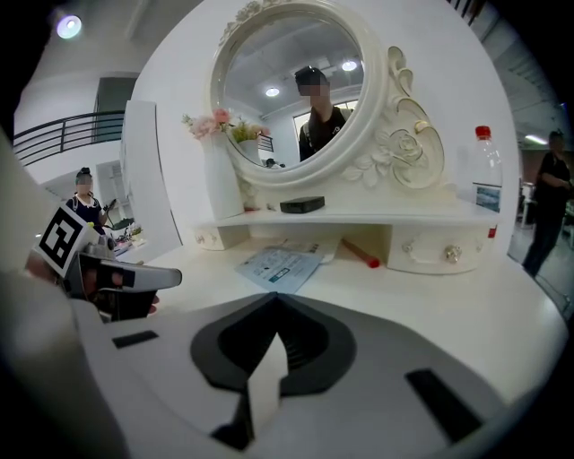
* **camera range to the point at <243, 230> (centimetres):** 42
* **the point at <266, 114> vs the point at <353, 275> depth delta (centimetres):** 288
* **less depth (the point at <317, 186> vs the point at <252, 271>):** point at <252, 271>
